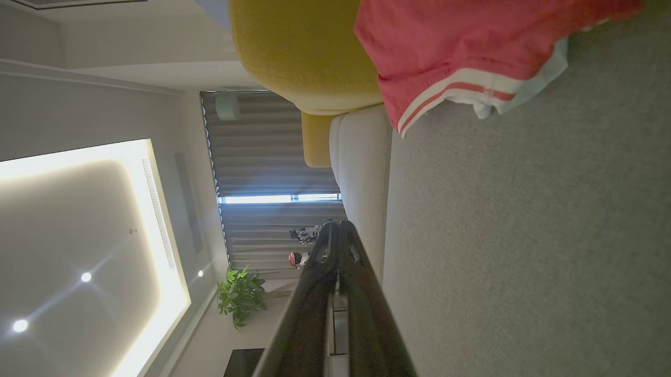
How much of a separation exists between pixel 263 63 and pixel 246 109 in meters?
3.514

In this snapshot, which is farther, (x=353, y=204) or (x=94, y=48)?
(x=94, y=48)

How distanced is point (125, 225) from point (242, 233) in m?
1.827

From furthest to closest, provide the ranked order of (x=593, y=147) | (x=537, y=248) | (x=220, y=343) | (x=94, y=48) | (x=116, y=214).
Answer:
(x=220, y=343) > (x=116, y=214) > (x=94, y=48) > (x=537, y=248) > (x=593, y=147)

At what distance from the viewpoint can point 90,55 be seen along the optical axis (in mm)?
1695

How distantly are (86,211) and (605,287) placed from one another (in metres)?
2.898

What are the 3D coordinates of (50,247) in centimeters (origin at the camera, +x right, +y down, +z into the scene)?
(-188.3, 25.5, 161.3)

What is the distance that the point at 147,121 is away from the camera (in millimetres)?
2844

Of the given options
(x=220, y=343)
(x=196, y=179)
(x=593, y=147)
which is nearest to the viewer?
(x=593, y=147)

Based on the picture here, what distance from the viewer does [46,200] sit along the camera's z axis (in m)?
1.666

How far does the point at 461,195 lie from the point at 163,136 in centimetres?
375.5

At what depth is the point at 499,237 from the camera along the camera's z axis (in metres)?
0.167

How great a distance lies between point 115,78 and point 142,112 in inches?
20.94

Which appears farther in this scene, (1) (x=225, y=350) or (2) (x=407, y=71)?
(1) (x=225, y=350)

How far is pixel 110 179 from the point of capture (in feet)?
7.571

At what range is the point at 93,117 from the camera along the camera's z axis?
7.226ft

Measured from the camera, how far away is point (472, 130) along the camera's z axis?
0.189 meters

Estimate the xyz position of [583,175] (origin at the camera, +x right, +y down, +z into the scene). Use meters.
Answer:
(0.114, -0.015, 0.115)

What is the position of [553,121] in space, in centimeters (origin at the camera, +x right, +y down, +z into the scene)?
(11.0, -4.4, 12.7)

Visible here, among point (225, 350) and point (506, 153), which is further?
point (225, 350)

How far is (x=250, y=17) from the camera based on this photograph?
1.583 ft

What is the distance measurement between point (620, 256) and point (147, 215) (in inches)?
132.33

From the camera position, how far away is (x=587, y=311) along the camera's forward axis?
11.7 centimetres
